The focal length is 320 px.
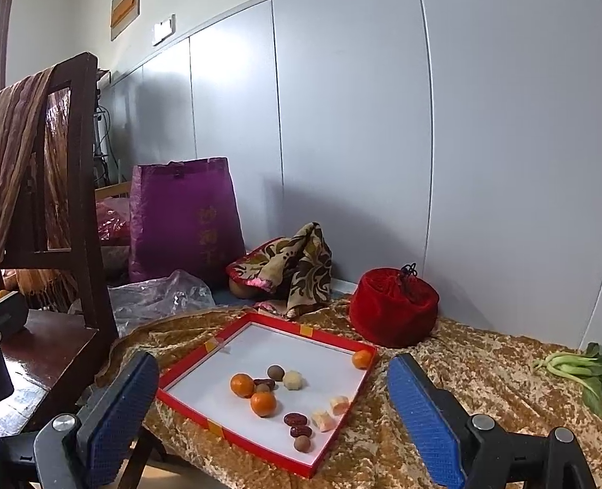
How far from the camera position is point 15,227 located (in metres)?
0.436

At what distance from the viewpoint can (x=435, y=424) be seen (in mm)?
78

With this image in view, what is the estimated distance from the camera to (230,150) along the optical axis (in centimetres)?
92.6

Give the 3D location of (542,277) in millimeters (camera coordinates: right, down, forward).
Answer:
(465, 54, 490)

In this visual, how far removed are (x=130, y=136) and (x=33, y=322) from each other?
113.9cm

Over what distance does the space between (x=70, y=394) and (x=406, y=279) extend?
59.9 cm

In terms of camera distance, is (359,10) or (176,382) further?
(359,10)

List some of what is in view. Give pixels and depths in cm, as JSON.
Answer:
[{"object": "purple bag", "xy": [184, 216], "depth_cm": 62.9}, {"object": "red-rimmed white tray", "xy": [318, 452], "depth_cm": 33.8}]

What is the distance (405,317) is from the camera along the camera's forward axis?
537mm

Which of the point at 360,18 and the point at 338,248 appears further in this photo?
the point at 338,248

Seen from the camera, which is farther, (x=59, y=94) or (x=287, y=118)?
(x=287, y=118)

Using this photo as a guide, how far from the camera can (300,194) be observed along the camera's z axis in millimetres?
810

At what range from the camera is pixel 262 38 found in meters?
0.736

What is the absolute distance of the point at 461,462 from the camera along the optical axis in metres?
0.063

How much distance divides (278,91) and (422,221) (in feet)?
1.548

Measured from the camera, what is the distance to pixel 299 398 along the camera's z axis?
430mm

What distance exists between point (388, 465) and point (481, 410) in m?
0.184

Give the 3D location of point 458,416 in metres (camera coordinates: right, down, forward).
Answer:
(0.048, 0.050, 0.078)
